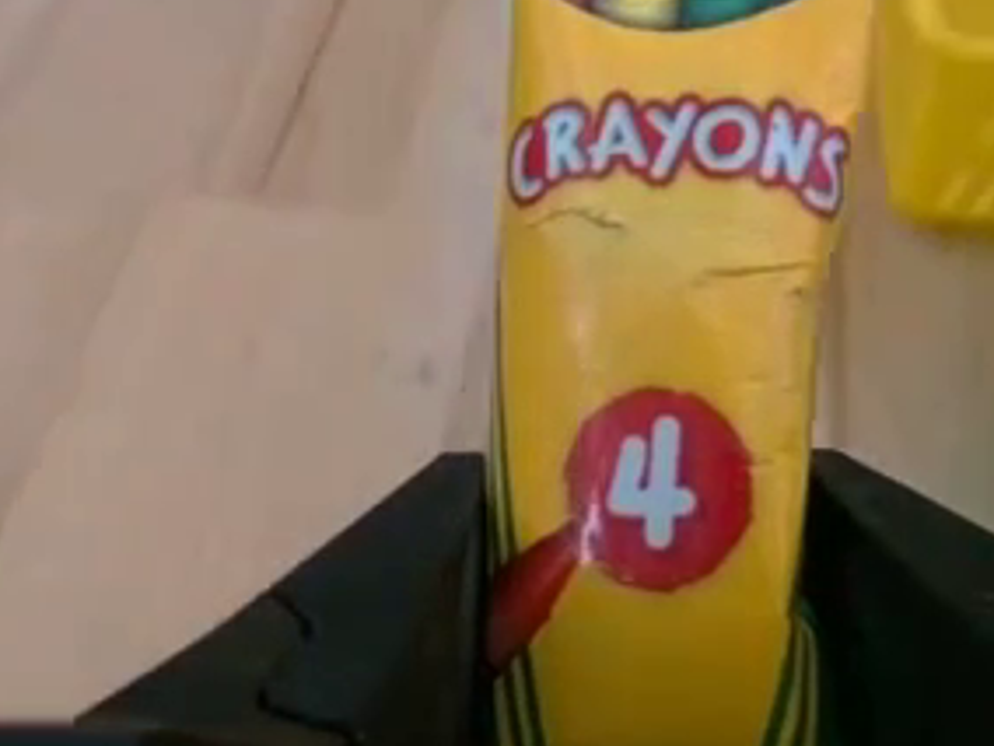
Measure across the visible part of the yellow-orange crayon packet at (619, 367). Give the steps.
Real span ≈ 2.4 cm
Endpoints: (500, 359), (814, 380)
Apparent span = √((814 − 500)² + (380 − 359)²) = 315 px
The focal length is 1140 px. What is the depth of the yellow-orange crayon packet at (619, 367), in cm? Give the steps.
Depth = focal length × real span ÷ apparent span = 1140 × 2.4 ÷ 315 = 8.7 cm
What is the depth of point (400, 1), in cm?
27.6
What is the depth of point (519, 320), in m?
0.09
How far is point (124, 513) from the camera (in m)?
0.19
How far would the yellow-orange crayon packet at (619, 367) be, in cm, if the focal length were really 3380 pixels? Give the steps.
Depth = focal length × real span ÷ apparent span = 3380 × 2.4 ÷ 315 = 25.8 cm
